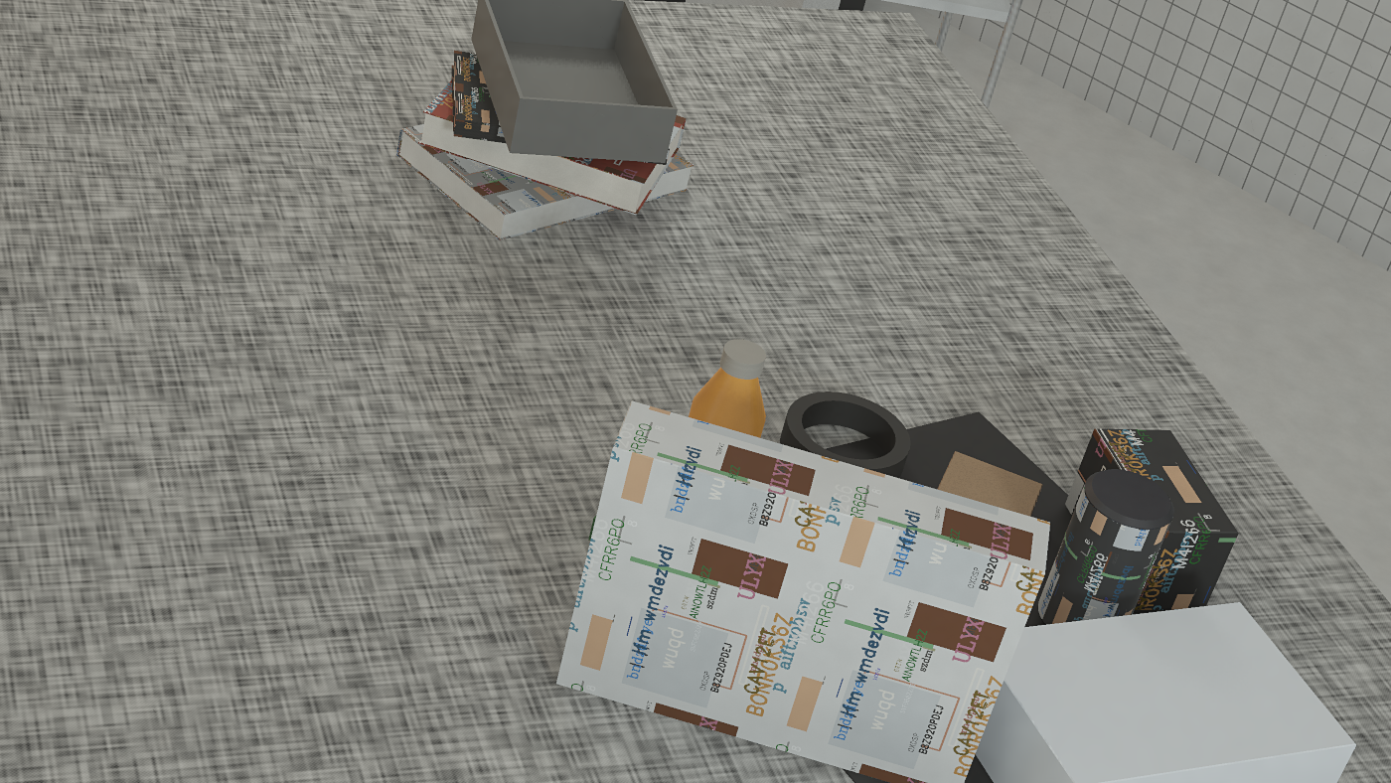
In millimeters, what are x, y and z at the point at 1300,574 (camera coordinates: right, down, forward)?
(478, 145, 1806)

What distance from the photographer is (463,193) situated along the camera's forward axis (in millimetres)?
1982

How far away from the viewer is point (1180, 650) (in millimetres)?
1577

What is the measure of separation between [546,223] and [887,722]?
0.674m

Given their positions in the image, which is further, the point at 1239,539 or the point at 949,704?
the point at 1239,539

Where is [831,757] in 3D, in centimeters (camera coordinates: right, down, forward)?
(8.9, 24.1, 150.7)

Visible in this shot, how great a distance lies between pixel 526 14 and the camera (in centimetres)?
208.0

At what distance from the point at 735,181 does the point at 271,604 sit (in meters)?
0.765

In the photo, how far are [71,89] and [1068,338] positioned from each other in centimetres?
90.7

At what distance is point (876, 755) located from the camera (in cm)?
149.8

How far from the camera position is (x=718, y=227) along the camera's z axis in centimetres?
205.6

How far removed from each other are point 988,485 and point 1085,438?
0.176 m

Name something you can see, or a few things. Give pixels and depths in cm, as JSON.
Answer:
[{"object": "can", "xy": [1107, 548], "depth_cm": 161.5}]

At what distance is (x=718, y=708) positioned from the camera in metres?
1.503

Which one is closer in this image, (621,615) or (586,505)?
(621,615)

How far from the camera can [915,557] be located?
1.408 meters

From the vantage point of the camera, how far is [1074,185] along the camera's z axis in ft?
12.976
